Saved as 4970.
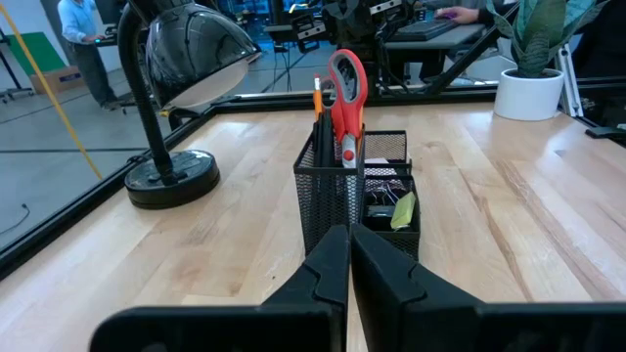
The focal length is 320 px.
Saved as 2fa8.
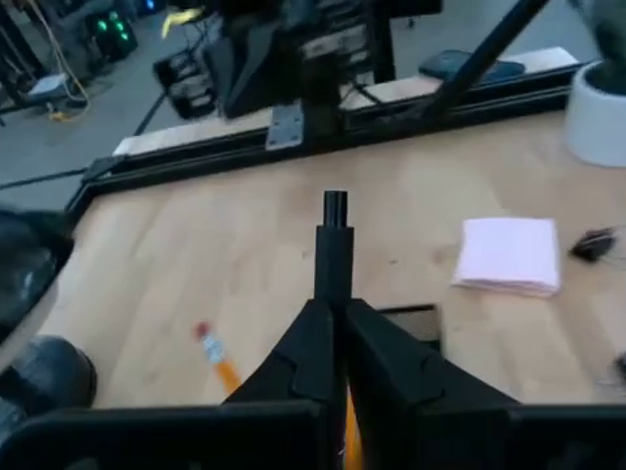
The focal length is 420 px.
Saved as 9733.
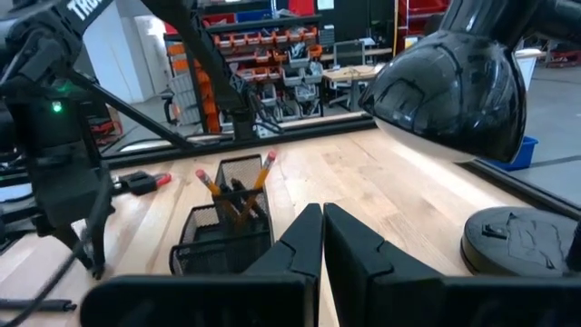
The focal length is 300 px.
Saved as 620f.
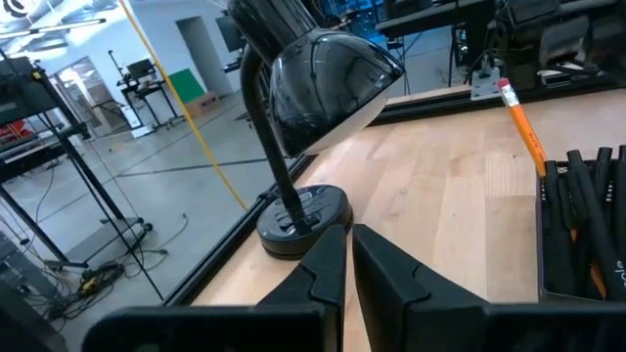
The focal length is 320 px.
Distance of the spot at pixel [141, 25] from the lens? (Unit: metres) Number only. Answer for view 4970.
0.352
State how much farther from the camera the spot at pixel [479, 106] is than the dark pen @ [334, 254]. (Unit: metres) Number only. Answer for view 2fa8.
0.432
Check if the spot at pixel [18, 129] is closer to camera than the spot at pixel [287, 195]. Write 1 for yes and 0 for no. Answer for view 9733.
1
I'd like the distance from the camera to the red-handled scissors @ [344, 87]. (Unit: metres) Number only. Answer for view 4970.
0.313
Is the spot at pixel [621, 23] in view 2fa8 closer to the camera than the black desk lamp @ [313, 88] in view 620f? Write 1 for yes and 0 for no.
0
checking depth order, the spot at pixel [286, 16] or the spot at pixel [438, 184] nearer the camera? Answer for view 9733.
spot at pixel [438, 184]
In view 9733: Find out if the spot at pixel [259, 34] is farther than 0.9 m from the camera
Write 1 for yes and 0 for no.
1
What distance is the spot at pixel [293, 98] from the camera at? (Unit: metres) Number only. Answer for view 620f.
0.264
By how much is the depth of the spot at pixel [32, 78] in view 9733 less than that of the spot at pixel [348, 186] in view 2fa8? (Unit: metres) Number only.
0.245
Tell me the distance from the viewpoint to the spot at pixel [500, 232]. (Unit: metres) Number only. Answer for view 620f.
0.311
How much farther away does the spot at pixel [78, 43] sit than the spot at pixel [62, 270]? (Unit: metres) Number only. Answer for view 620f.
2.451
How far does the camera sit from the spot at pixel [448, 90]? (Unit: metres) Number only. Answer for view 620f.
0.693
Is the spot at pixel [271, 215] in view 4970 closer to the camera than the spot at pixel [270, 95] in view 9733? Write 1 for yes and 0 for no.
1
